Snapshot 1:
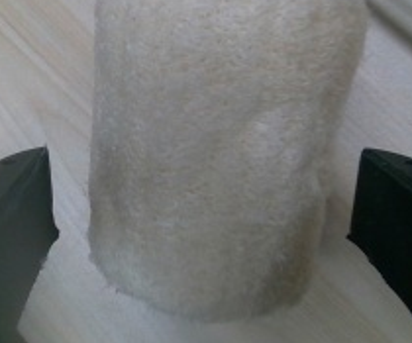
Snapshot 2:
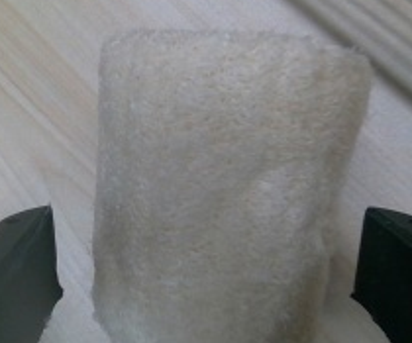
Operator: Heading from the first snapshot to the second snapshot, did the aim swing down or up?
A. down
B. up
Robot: B
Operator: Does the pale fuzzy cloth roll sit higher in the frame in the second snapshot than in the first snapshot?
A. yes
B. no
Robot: B
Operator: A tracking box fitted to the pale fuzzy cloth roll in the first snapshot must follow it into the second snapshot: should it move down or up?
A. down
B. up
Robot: A
